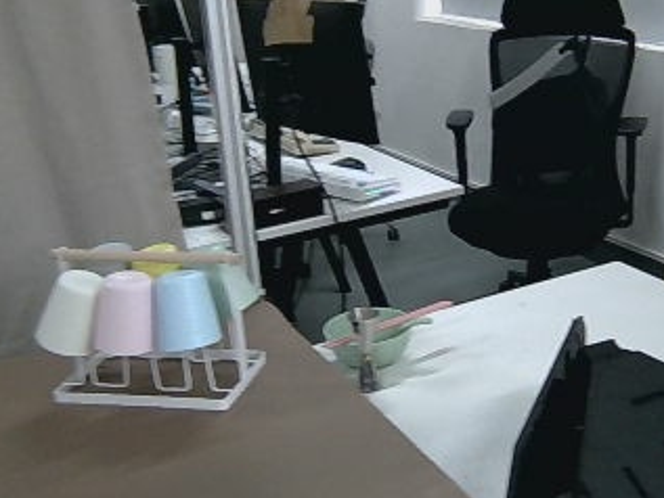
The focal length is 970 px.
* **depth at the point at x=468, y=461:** 1202 millimeters
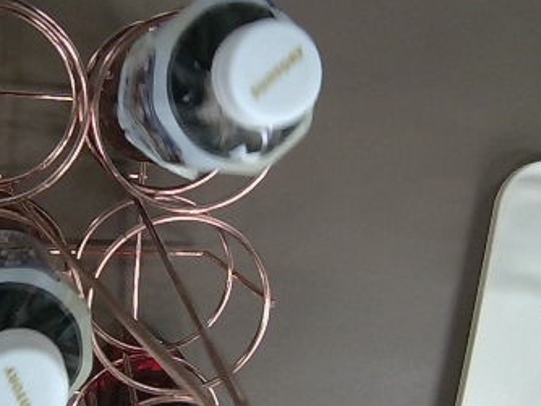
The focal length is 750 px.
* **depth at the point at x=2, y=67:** 420 millimeters
